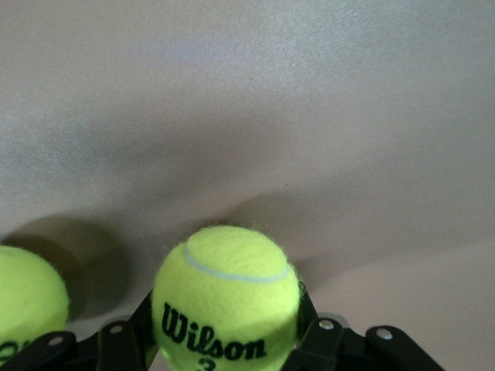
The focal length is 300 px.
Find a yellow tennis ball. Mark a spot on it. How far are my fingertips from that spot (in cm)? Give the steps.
Where the fingertips would meet: pixel (229, 295), depth ≈ 16.4 cm
Yellow tennis ball: pixel (226, 295), depth ≈ 11.5 cm
Ahead = object depth - fingertip depth = 11.5 - 16.4 = -4.9 cm
Right of the fingertips ≈ 0.2 cm
Down from the fingertips ≈ -1.8 cm
Total distance = √(ahead² + right² + down²) = √((-4.9)² + 0.2² + (-1.8)²) = 5.2 cm
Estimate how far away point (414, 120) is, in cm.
15.9
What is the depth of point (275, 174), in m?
0.163
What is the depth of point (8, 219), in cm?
16.1
